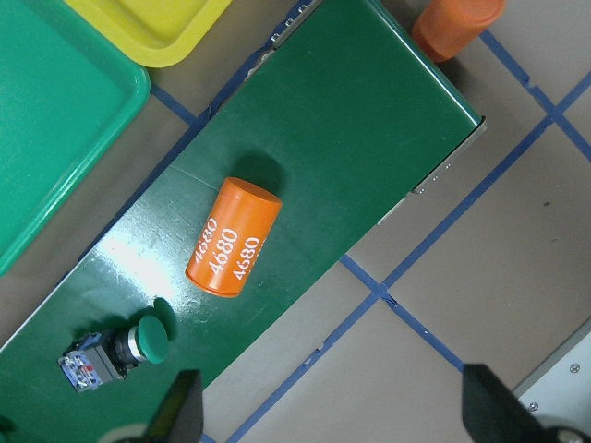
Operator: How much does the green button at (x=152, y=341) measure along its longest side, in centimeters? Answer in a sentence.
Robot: A ruler laid along the green button at (x=152, y=341) would read about 4.0 cm.
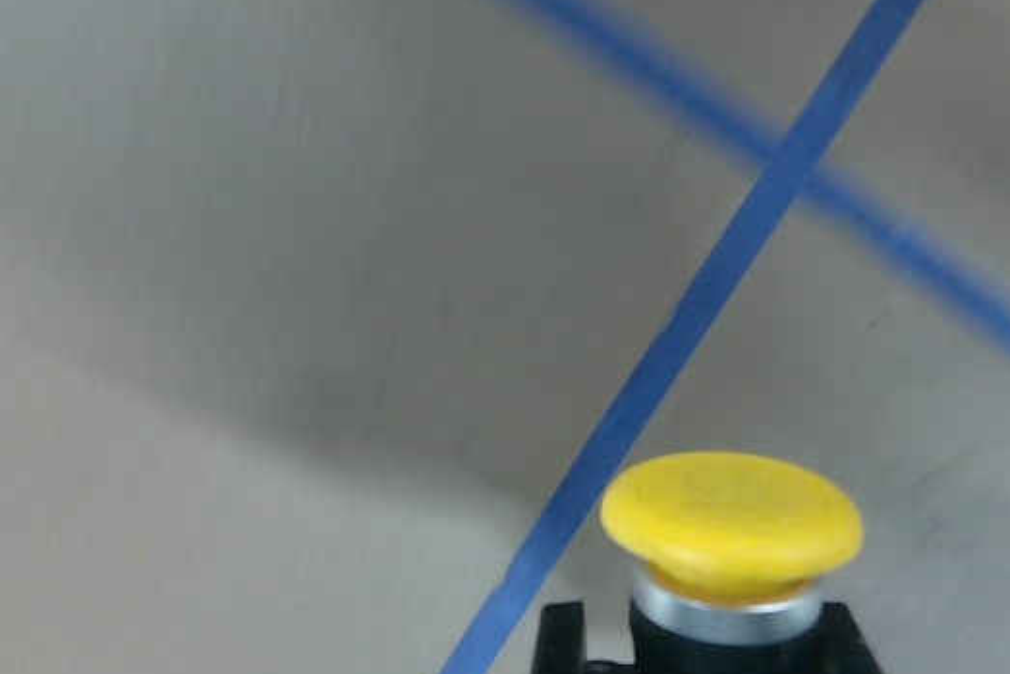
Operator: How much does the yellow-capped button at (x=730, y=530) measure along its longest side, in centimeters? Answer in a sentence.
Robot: A ruler laid along the yellow-capped button at (x=730, y=530) would read about 3.8 cm.
